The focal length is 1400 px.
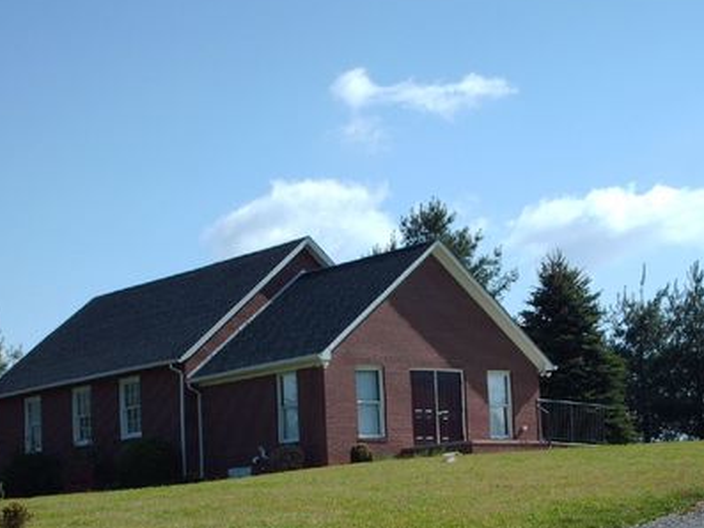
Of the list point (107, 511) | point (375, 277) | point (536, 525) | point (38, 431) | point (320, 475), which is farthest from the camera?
point (38, 431)

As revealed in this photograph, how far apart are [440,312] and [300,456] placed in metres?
5.41

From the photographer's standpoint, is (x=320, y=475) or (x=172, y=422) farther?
(x=172, y=422)

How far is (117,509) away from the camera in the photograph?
20180 millimetres

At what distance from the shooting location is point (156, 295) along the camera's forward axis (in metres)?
40.8

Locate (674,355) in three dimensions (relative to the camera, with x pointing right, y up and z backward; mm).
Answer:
(12311, -3483, -53215)

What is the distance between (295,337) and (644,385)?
978 inches

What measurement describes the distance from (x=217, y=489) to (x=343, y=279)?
40.0 feet

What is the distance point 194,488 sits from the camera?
24.4 metres

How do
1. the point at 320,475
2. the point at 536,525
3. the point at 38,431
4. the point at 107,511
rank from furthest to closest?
the point at 38,431
the point at 320,475
the point at 107,511
the point at 536,525

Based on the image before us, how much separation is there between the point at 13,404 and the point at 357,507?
24959 millimetres

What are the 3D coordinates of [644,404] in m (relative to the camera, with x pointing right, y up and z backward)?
(11.14, -5.37, -53.09)

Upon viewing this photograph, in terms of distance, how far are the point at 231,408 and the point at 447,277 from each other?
6165 mm

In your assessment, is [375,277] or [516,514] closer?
[516,514]

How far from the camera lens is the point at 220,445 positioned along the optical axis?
33.1m

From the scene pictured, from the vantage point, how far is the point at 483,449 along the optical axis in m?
32.7

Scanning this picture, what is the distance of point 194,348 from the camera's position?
3385 centimetres

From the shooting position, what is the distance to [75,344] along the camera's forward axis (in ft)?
134

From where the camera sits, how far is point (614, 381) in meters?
47.2

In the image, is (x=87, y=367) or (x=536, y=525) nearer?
(x=536, y=525)

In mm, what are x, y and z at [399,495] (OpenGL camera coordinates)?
(671, -3247, -19573)

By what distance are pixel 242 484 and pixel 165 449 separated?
1005cm

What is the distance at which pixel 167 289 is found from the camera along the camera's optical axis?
40.5 meters
